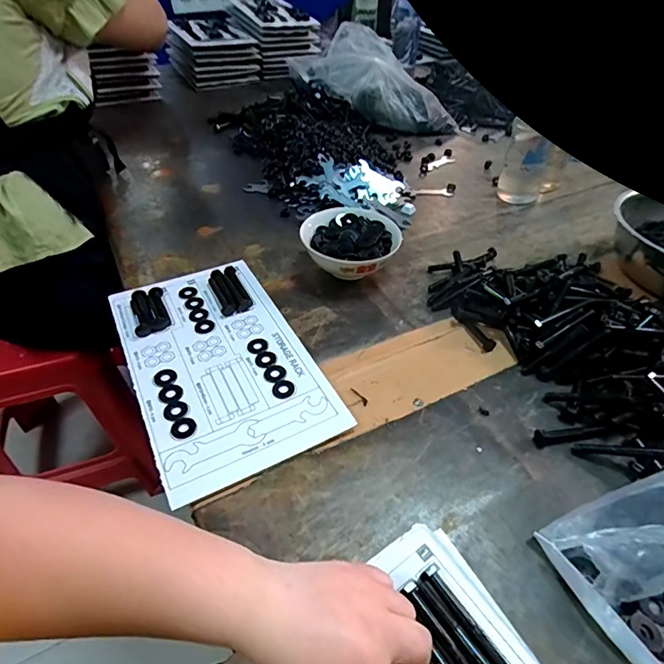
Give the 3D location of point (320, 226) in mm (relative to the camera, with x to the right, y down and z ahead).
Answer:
(-17, -157, 664)

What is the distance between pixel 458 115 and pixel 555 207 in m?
0.487

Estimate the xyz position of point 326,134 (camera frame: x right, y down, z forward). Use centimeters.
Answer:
(-1.0, -41.0, 92.6)

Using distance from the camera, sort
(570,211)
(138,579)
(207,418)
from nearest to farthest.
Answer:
(138,579), (207,418), (570,211)

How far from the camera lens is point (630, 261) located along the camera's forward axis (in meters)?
0.648

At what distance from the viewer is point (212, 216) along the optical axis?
0.786 metres

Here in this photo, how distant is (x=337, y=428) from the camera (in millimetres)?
454

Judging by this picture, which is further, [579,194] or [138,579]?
[579,194]

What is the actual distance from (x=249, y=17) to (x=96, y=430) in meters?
1.389

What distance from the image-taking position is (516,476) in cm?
42.4

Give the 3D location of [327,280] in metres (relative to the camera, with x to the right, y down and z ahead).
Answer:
(-0.006, -0.075, 0.650)

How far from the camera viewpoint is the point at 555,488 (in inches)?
16.36

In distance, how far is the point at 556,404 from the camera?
491 millimetres

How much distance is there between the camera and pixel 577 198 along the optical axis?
0.853 meters

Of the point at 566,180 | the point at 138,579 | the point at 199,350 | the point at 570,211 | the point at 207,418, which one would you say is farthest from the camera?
the point at 566,180

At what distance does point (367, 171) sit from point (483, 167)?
11.95 inches

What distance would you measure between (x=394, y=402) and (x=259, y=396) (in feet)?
0.482

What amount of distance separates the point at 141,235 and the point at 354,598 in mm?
639

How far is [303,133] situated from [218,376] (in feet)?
2.044

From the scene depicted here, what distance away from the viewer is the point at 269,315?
22.83 inches

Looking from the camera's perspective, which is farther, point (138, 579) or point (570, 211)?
point (570, 211)

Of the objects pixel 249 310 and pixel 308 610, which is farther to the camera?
pixel 249 310

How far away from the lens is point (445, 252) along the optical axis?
2.299ft
